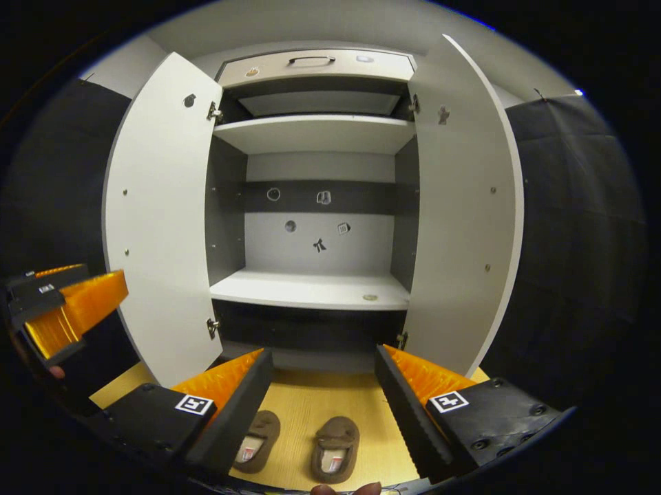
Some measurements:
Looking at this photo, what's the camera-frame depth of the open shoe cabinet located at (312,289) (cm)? 54
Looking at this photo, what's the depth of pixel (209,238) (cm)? 47
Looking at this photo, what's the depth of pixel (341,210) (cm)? 70
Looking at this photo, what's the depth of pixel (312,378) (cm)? 56
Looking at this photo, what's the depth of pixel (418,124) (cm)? 37
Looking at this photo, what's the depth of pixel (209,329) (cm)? 43
